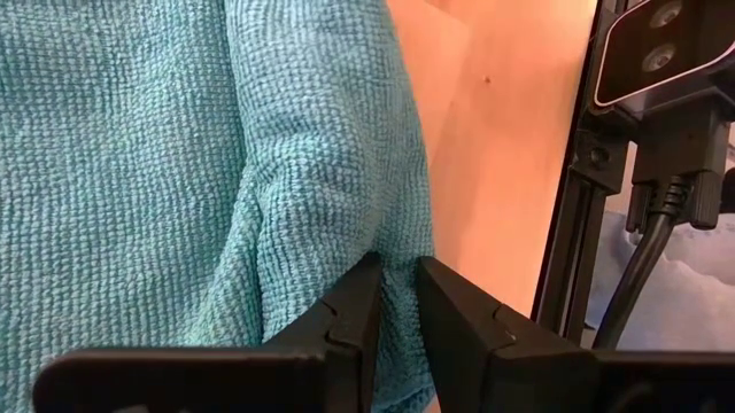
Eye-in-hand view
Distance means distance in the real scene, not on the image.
### Find the distance between point (164, 280) and point (356, 84). Tell me briefly.
Just about 73 millimetres.

### Depth reading at point (373, 29)? Tell me briefly.
102 millimetres.

### How far from the camera would you say the teal cloth at (207, 161) is? Tell me briefly.
Approximately 104 millimetres.

